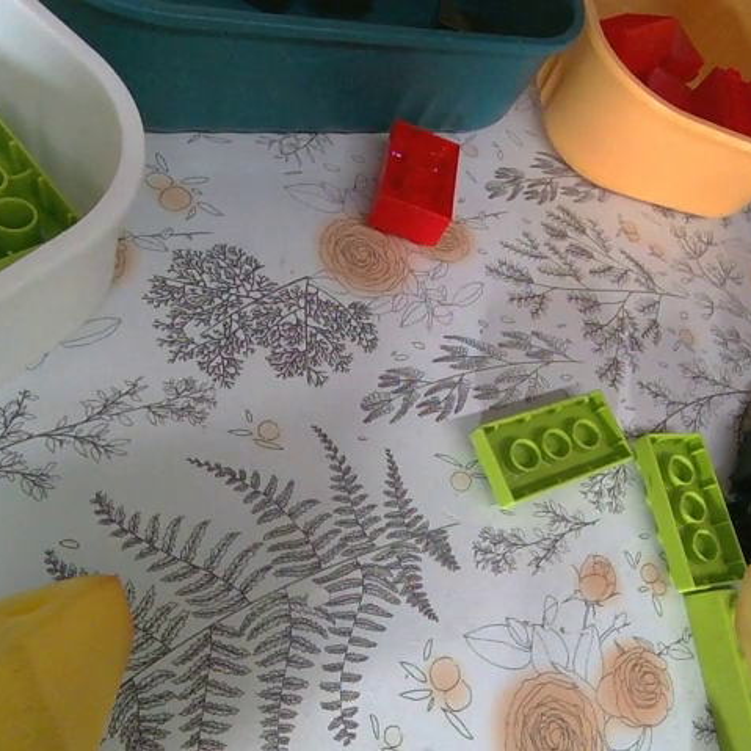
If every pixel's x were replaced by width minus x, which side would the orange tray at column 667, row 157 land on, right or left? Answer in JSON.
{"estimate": "left"}

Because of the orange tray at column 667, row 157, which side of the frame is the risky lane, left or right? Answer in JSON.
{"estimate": "right"}

